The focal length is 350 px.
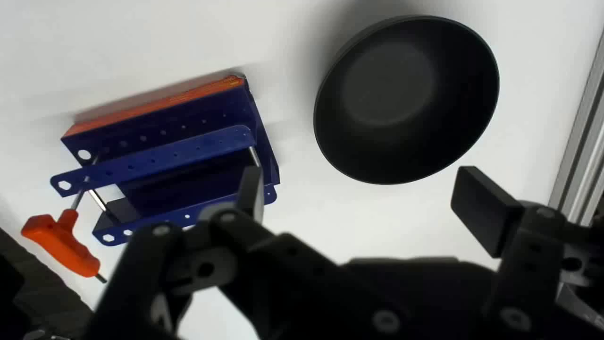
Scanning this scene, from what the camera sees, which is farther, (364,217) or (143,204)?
(364,217)

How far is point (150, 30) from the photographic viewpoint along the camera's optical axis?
32.2 centimetres

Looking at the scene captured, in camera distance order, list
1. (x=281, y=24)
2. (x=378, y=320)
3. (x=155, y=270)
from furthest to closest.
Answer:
(x=281, y=24) → (x=155, y=270) → (x=378, y=320)

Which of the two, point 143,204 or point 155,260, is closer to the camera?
point 155,260

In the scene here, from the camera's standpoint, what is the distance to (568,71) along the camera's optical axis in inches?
15.66

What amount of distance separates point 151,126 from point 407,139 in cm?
27.3

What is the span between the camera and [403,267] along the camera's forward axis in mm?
92

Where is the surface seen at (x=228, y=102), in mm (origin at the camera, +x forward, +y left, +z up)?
(335, 73, 67)

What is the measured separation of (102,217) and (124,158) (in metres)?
0.090

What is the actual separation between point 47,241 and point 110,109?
0.483 feet

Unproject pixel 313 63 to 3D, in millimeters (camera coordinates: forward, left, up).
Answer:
(357, -10, 111)

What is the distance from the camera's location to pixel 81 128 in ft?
1.123

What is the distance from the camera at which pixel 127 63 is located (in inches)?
13.16

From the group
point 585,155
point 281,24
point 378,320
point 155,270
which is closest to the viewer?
point 378,320

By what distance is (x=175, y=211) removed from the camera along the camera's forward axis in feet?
1.142

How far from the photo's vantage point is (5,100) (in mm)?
341

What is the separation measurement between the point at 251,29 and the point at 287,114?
96mm

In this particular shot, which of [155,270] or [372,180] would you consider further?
[372,180]

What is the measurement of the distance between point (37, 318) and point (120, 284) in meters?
2.135

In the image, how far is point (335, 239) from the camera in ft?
1.645

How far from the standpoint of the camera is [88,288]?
1.615 feet

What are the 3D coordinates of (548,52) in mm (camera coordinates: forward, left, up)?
(383, -270, 131)

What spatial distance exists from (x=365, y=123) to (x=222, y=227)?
0.309m
